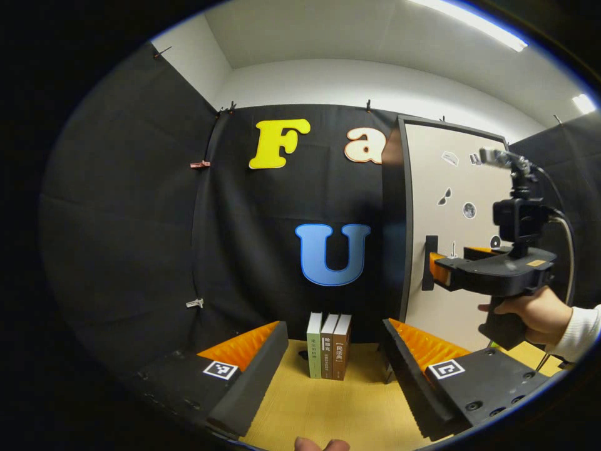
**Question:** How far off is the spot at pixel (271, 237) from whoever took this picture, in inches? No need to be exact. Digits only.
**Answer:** 35

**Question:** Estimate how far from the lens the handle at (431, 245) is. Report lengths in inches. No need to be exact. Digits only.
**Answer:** 15

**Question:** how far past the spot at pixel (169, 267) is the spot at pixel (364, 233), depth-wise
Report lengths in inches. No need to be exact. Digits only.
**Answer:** 7

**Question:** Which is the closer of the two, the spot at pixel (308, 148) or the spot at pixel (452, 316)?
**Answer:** spot at pixel (452, 316)

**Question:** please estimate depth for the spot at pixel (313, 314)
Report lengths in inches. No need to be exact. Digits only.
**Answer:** 26

